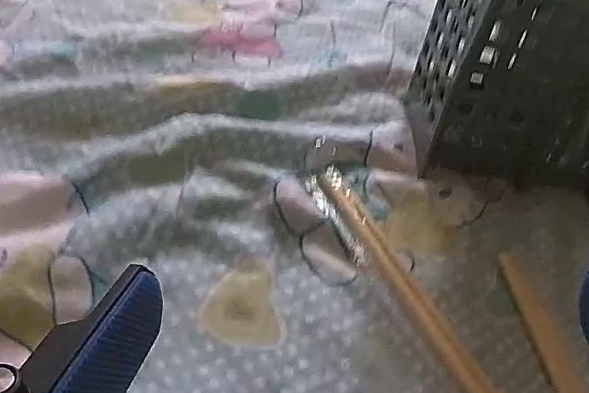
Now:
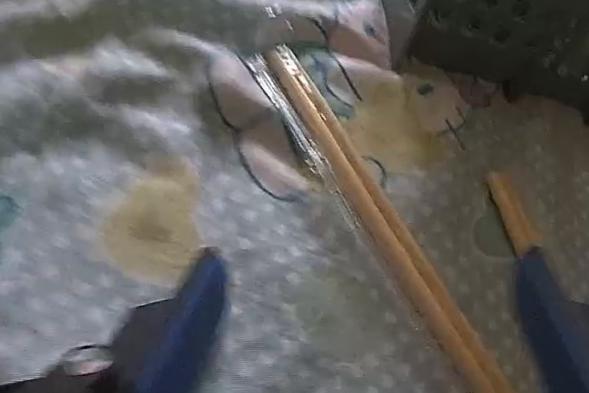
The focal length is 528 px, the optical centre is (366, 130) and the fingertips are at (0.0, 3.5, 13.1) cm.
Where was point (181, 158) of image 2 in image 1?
[259, 258]
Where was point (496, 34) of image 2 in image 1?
[501, 140]
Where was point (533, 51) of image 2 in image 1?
[533, 151]
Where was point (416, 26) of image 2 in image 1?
[434, 142]
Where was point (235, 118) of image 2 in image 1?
[297, 226]
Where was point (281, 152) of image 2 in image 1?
[333, 250]
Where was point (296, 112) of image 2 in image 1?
[343, 219]
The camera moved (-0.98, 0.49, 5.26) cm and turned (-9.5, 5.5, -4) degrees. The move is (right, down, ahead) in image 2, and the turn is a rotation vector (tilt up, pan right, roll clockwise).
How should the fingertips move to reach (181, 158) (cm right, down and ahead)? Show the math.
In image 1: (259, 258)
Lens distortion: too large to triangulate
Depth: about 14.0 cm
Right of the camera: about -5.1 cm
Down from the camera: about 0.8 cm
From the fingertips = (right, down, depth) - fingertips = (-5.1, 0.8, 14.0) - (0.0, 3.5, 13.1) = (-5.1, -2.7, 0.9) cm
Would the fingertips close on that exact spot? no
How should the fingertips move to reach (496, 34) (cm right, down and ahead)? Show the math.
In image 1: (501, 140)
Lens distortion: small
Without the rotation = (501, 140) rotated by (9.5, -5.5, 4) degrees = (451, 60)
Shift in x = 451 - 496 = -45 px
Pixels from centre = 451 - 366 = 85 px
Depth = (focal length * move right - pixels from centre * move ahead) / shift = (528 * (-0.98) - 85 * 5.26) / (-45) = (-517.44 - 447.1) / (-45) = -964.54 / (-45) = 21.4 cm
Right of the camera: about 5.4 cm
Down from the camera: about -4.0 cm
From the fingertips = (right, down, depth) - fingertips = (5.4, -4.0, 21.4) - (0.0, 3.5, 13.1) = (5.4, -7.5, 8.3) cm
Would the fingertips close on that exact spot? no
